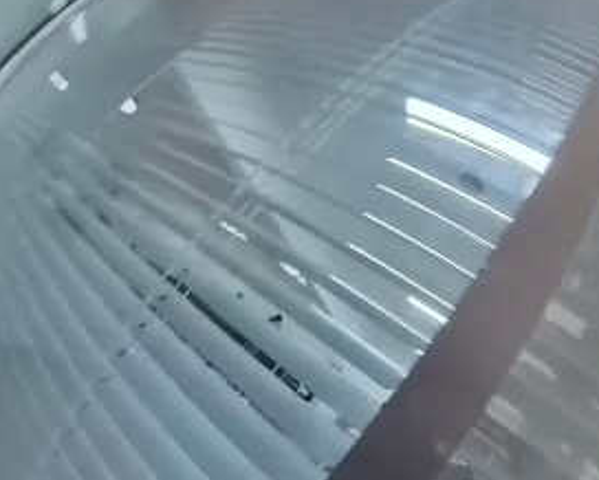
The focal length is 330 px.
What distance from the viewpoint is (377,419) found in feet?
0.33

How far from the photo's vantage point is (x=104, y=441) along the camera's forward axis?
0.16 meters

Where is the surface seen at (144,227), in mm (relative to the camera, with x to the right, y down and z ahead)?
(-114, -12, 245)

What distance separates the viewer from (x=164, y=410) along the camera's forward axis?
158mm

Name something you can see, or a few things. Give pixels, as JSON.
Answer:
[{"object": "post", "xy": [527, 278]}]

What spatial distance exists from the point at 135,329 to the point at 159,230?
7.4cm

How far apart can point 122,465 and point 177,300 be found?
101 millimetres

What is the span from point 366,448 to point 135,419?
0.14 m

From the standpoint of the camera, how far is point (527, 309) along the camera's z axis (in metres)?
0.10

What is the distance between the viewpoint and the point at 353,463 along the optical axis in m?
0.09

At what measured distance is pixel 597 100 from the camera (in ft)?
0.51

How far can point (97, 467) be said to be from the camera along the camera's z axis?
148mm

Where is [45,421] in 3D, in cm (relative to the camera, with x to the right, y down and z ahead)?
(-18.3, 11.1, 18.2)

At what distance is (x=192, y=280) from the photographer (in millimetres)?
202
